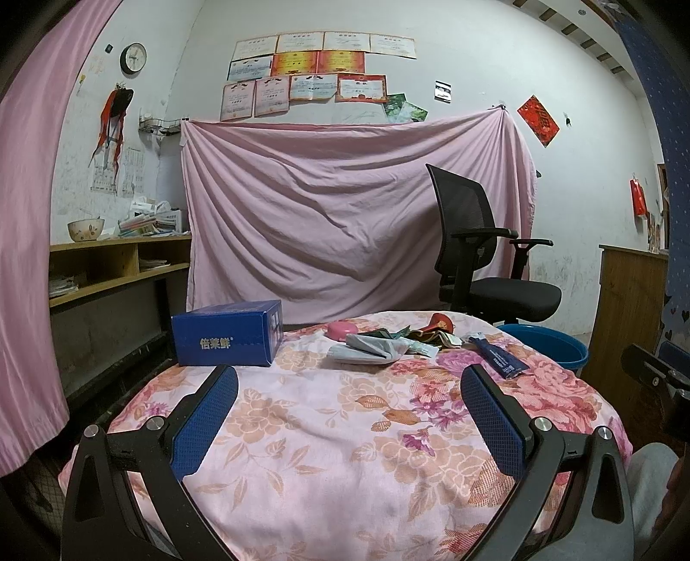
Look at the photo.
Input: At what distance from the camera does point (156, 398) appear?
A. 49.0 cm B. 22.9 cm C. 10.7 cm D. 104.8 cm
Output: B.
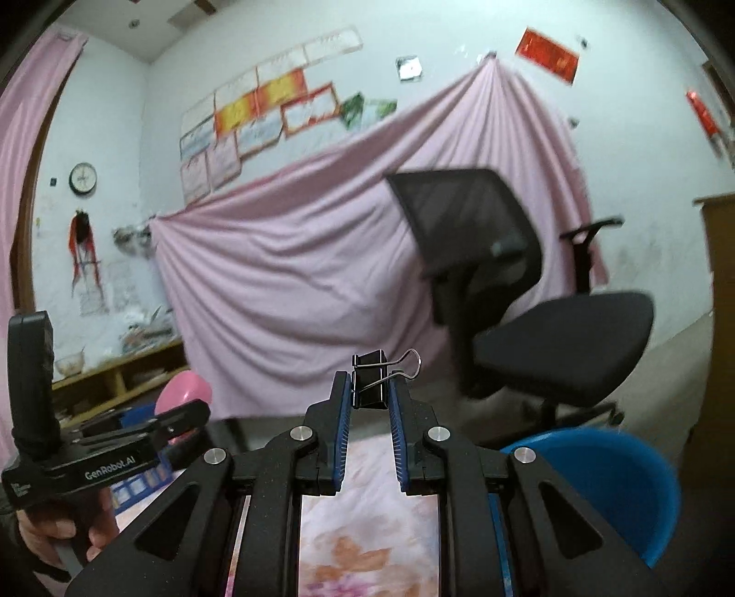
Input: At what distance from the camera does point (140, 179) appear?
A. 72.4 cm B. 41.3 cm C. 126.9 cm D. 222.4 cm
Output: C.
